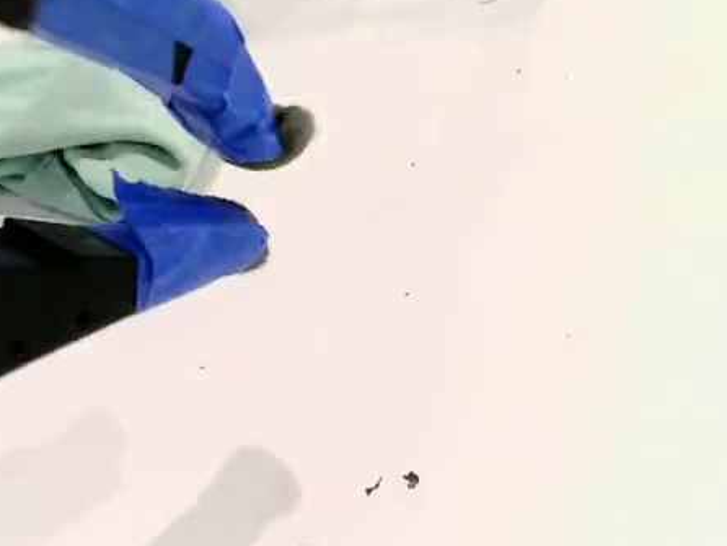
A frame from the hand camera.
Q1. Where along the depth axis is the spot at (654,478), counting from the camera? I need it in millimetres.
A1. 146

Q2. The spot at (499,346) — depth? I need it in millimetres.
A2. 179

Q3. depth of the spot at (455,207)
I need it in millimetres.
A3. 235

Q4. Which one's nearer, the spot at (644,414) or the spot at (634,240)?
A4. spot at (644,414)

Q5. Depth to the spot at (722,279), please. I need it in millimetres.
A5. 195

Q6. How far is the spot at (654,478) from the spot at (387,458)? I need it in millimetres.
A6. 53

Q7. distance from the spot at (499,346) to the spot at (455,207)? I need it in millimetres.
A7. 71

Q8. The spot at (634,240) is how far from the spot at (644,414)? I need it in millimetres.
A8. 72

